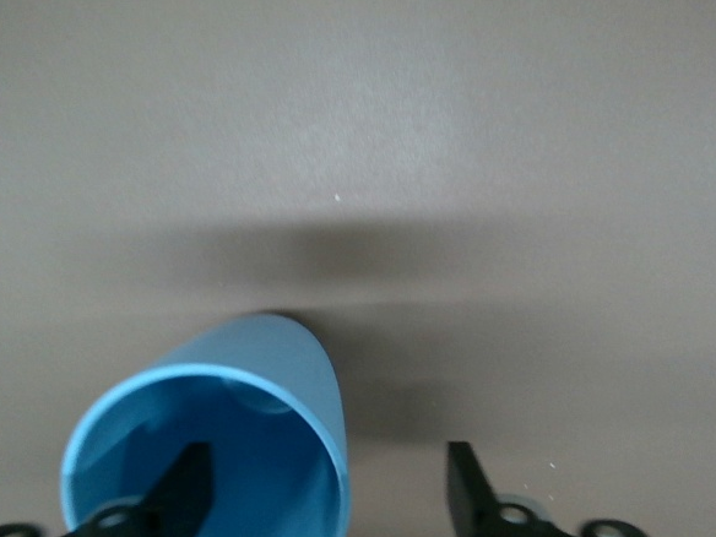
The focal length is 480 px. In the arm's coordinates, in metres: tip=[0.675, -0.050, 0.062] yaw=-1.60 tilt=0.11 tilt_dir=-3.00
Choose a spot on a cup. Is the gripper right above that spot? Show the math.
Cup: pixel (259, 361)
Spot straight below the gripper: (334, 384)
Error right in the image ≈ -0.021 m
Error up in the image ≈ 0.037 m
Image right, in the arm's axes = (cos(yaw), sin(yaw)) = (cos(-1.60), sin(-1.60)) = (-0.029, -1.000)
Image up, in the arm's axes = (-sin(yaw), cos(yaw)) = (1.000, -0.029)
Move = error right * image right + error up * image up = -0.021 * (-0.029, -1.000) + 0.037 * (1.000, -0.029) = (0.038, 0.020) m
New position = tip + move = (0.675, -0.050) + (0.038, 0.020) = (0.713, -0.030) m
Length of the move = sqrt(0.038^2 + 0.020^2) = 0.043 m
Lined up (within 0.02 m)? 0.043 >= 0.02, so no
